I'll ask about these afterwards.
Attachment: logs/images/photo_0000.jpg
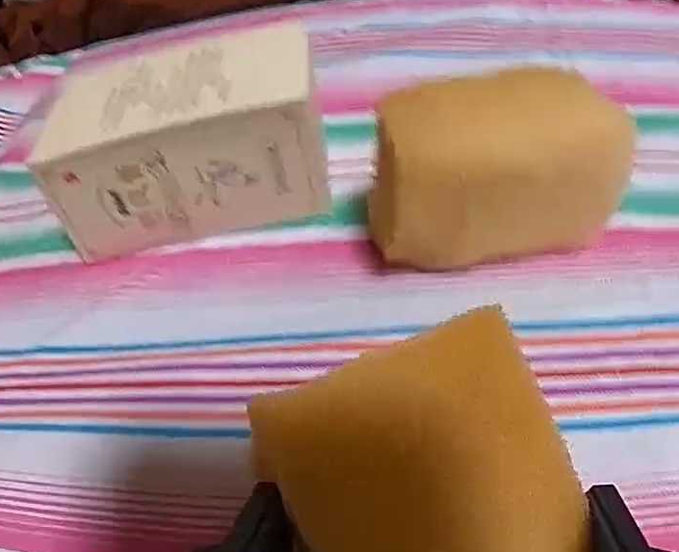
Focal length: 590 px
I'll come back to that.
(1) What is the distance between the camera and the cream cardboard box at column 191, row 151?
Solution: 17.7 cm
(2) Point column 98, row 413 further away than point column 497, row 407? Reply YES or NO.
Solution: YES
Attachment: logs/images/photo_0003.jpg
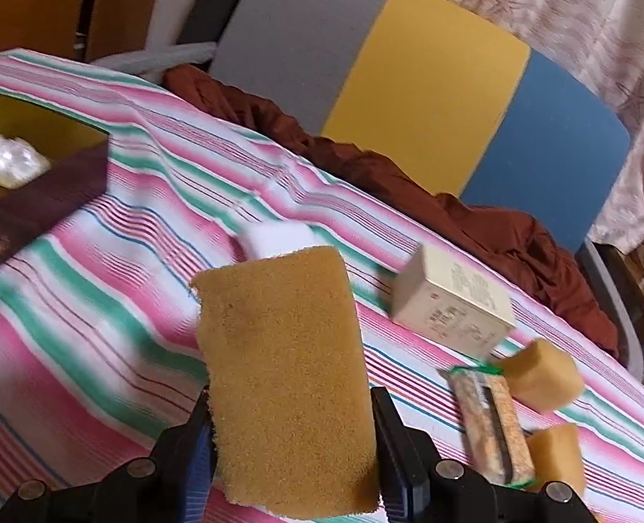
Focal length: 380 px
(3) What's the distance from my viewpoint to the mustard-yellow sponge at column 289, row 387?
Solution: 8.9 cm
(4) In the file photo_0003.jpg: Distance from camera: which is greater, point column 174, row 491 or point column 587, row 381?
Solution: point column 587, row 381
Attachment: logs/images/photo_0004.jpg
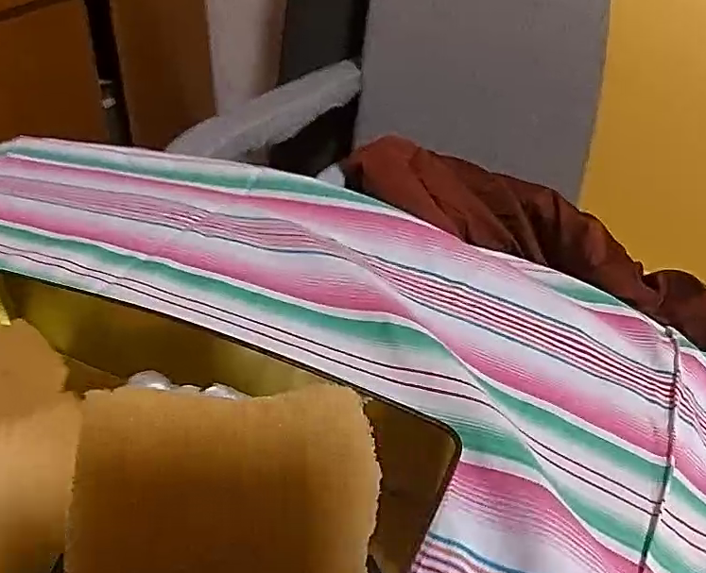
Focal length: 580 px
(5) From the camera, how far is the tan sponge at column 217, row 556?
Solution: 8.9 cm
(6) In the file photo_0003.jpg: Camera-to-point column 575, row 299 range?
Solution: 59.1 cm
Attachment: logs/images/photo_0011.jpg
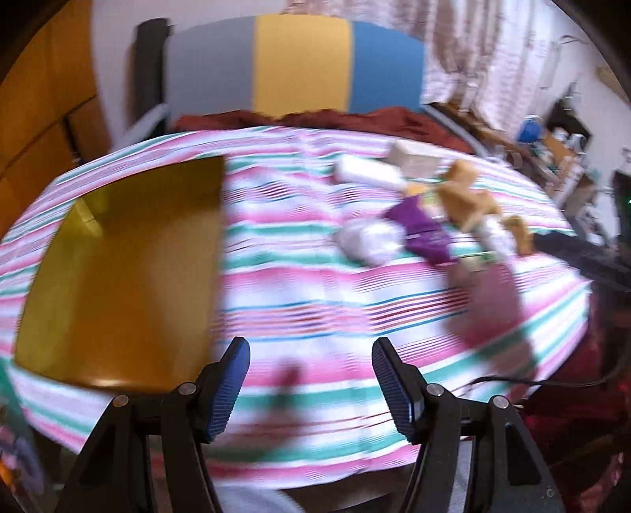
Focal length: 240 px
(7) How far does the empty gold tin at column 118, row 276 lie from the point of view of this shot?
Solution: 21.2 cm
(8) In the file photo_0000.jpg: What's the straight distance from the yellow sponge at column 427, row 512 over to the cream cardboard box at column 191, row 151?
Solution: 12.9 cm
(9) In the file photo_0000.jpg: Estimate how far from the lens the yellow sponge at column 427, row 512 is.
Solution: 9.5 cm
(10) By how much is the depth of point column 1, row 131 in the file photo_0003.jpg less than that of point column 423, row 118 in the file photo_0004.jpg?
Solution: 60.2 cm
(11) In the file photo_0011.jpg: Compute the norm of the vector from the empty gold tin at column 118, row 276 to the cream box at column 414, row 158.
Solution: 44.4 cm
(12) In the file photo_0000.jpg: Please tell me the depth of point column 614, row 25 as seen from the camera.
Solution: 25.7 cm
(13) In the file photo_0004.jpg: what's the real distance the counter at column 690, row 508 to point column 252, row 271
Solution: 28.5 cm
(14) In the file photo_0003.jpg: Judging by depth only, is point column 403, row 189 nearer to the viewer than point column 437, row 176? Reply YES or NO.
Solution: YES
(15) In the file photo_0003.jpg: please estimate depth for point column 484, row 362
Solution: 30.5 cm
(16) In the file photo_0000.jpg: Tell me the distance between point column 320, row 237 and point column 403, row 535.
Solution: 11.9 cm
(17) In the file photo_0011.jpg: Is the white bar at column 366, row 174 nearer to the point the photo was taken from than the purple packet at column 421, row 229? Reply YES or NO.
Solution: NO
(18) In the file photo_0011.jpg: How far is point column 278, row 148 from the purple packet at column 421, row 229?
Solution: 27.4 cm
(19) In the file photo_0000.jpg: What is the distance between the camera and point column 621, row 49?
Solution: 24.2 cm
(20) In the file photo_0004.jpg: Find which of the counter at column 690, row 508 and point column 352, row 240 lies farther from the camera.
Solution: point column 352, row 240
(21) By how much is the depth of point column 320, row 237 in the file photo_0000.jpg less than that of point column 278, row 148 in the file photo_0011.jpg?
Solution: 17.4 cm
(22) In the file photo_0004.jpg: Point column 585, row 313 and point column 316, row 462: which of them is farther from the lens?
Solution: point column 585, row 313
